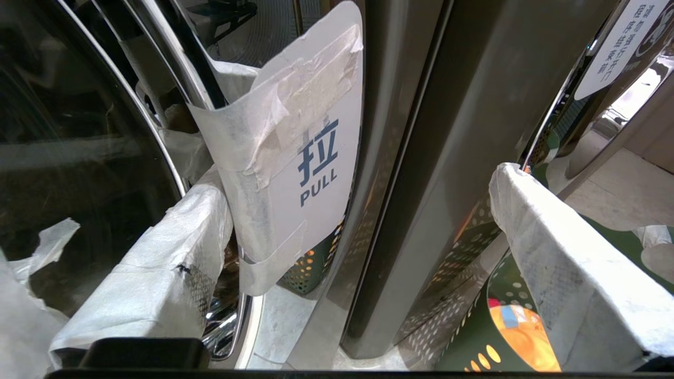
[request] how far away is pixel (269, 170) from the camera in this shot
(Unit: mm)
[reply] 97
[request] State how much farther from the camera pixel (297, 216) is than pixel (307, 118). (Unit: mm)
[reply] 24
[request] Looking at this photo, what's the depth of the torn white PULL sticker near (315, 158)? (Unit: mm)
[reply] 115
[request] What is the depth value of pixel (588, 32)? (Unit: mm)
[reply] 205
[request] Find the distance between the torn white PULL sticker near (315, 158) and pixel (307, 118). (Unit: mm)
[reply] 18
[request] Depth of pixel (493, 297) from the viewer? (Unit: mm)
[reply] 590
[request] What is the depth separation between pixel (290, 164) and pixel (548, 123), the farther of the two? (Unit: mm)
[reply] 156
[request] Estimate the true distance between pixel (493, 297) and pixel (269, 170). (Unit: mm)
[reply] 603
